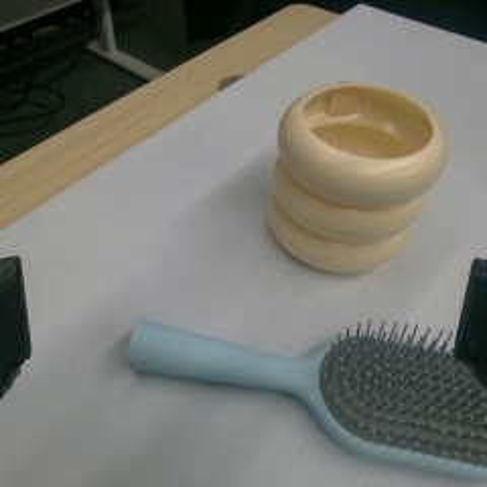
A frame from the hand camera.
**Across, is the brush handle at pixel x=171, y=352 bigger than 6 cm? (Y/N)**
N.

